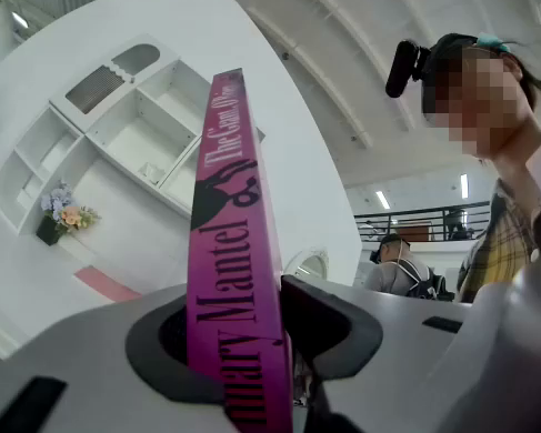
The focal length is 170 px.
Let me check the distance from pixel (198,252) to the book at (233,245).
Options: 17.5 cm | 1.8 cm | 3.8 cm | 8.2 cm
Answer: 1.8 cm
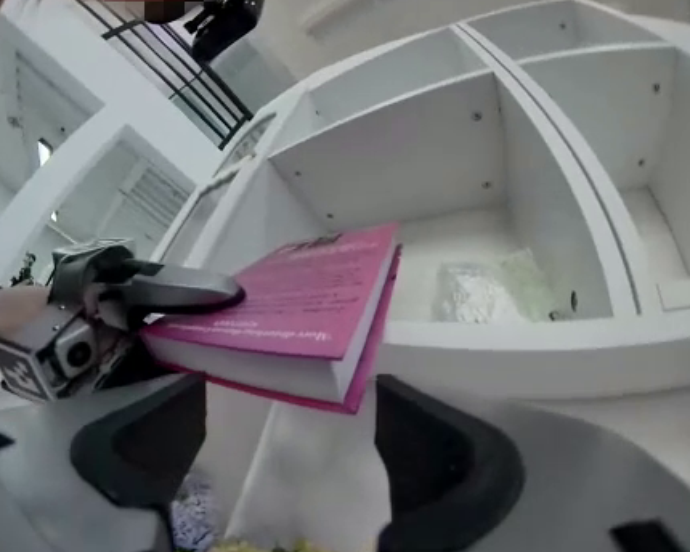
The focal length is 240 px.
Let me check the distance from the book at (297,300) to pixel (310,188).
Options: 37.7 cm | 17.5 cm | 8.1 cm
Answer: 37.7 cm
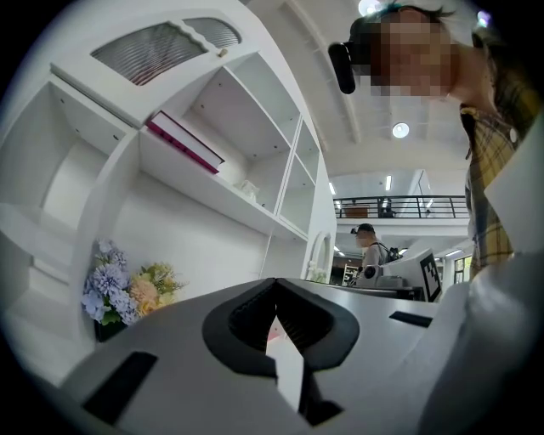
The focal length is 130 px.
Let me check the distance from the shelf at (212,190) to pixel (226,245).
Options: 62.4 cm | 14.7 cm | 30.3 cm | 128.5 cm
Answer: 30.3 cm
